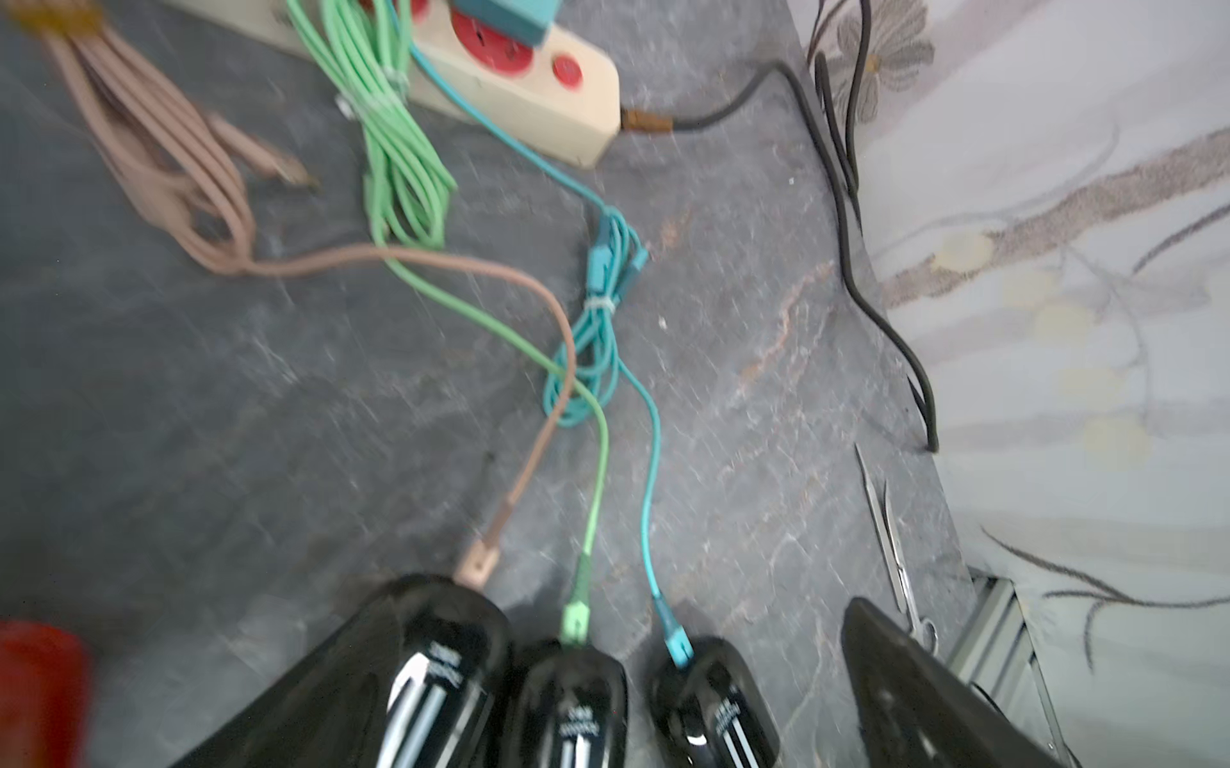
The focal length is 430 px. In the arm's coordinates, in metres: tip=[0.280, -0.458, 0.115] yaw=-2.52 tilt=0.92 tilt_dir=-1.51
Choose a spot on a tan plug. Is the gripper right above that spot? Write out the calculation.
Tan plug: pixel (480, 564)
Where the gripper would land: (485, 571)
Offset right in the picture: about -0.008 m
Offset up in the picture: about 0.004 m
Picture right, in the arm's axes = (cos(yaw), sin(yaw)) = (cos(-2.52), sin(-2.52)) = (-0.813, -0.582)
Picture up, in the arm's axes = (-sin(yaw), cos(yaw)) = (0.582, -0.813)
Move = offset right * picture right + offset up * picture up = -0.008 * (-0.813, -0.582) + 0.004 * (0.582, -0.813) = (0.009, 0.001) m
New position = tip + move = (0.280, -0.458) + (0.009, 0.001) = (0.289, -0.457) m
Length of the move = sqrt(0.009^2 + 0.001^2) = 0.009 m
Lined up (within 0.02 m)? 0.009 < 0.02, so yes
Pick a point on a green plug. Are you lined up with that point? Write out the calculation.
Green plug: pixel (577, 615)
Where the gripper would land: (485, 571)
Offset right in the picture: about 0.034 m
Offset up in the picture: about -0.017 m
Picture right, in the arm's axes = (cos(yaw), sin(yaw)) = (cos(-2.52), sin(-2.52)) = (-0.813, -0.582)
Picture up, in the arm's axes = (-sin(yaw), cos(yaw)) = (0.582, -0.813)
Move = offset right * picture right + offset up * picture up = 0.034 * (-0.813, -0.582) + (-0.017) * (0.582, -0.813) = (-0.038, -0.006) m
New position = tip + move = (0.280, -0.458) + (-0.038, -0.006) = (0.242, -0.464) m
Length of the move = sqrt((-0.038)^2 + (-0.006)^2) = 0.038 m
Lined up (within 0.02 m)? 0.038 >= 0.02, so no
